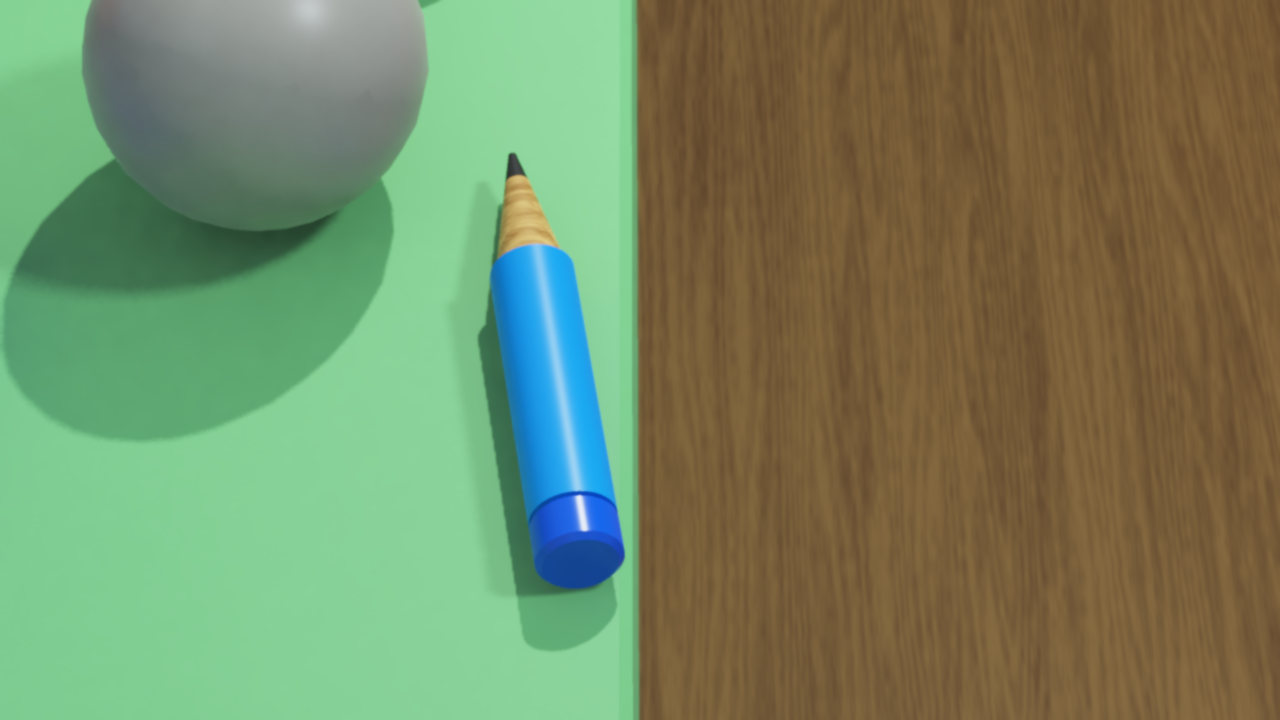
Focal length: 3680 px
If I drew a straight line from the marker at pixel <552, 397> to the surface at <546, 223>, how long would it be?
41 millimetres
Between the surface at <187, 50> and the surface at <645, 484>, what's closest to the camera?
the surface at <187, 50>
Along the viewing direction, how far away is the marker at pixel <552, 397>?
574 millimetres
